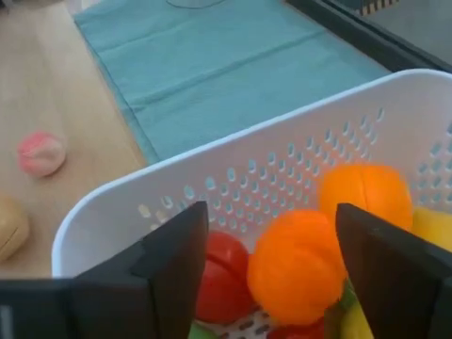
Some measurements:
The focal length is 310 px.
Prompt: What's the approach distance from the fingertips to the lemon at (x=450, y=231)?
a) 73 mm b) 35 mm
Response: b

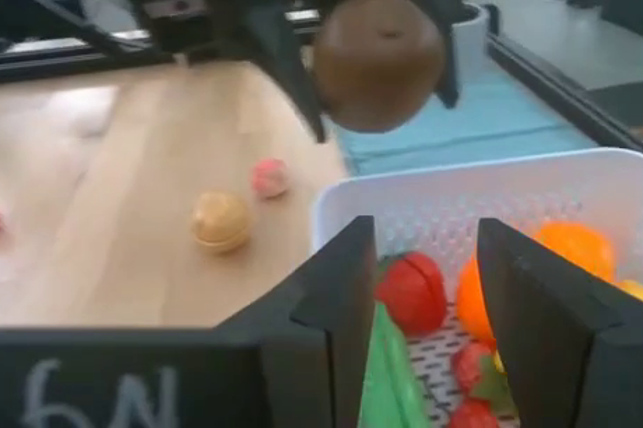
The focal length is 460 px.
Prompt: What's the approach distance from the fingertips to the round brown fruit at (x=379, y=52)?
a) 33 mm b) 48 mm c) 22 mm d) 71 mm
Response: d

